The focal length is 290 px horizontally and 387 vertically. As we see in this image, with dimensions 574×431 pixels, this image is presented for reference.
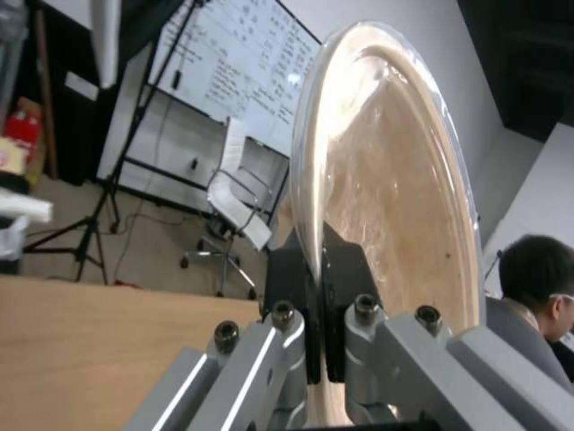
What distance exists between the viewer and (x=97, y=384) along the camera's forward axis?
41.5 cm

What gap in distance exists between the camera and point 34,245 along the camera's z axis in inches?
53.05

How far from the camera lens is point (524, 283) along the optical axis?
0.935m

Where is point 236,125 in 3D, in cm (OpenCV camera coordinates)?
(-36.7, -50.8, 213.9)

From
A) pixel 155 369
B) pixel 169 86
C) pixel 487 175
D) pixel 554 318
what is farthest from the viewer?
pixel 487 175

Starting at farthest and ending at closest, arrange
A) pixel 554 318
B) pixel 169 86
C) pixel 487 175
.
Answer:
pixel 487 175 > pixel 169 86 > pixel 554 318

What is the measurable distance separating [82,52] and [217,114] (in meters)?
0.969

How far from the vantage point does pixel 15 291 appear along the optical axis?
0.451m

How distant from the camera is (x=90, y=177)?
90.33 inches

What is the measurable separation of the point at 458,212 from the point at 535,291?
989mm

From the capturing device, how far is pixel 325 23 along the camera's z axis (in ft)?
9.028

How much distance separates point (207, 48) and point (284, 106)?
0.845 meters

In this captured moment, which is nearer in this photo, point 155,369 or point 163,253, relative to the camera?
point 155,369

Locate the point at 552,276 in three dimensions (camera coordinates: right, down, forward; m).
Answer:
(0.823, 0.137, 0.892)

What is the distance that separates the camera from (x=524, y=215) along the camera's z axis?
4413 mm

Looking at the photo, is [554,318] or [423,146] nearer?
[423,146]

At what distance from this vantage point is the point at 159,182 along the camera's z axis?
260.4 centimetres

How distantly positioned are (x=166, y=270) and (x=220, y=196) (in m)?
0.530

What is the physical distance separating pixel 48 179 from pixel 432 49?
4162mm

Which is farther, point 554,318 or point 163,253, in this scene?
point 163,253

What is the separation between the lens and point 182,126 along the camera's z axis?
253.9 cm

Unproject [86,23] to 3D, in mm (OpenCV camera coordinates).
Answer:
(-1330, -967, 1913)

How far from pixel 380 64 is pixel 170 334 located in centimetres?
53.0
